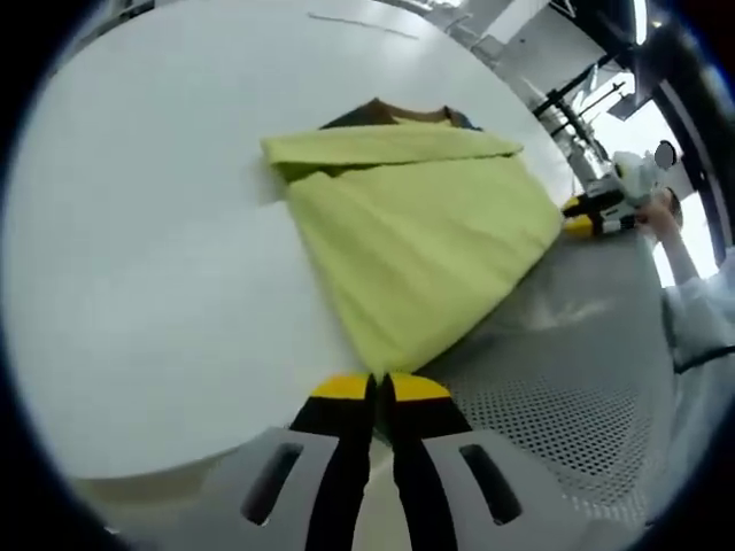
Please estimate how far the surface at 207,339 lies from the surface at 451,101. In centimeters, please. 40.6 cm
How far away does the surface at 272,290 sit from the point where this was shot? In centimeters, please. 12.1 cm
Can you tell how far the surface at 451,101 is from the camera? In centimeters, please. 29.6 cm
I want to know how far the surface at 180,373 is from the camera. In centimeters, please. 8.5 cm
Say the depth of the surface at 443,168. In centimeters, please. 20.7 cm
By how much does the camera's distance to the surface at 411,287 exceed its distance to the surface at 207,339? In centimeters, please. 4.5 cm
How far from the surface at 272,290 is the surface at 180,373? In centimeters, please. 7.1 cm
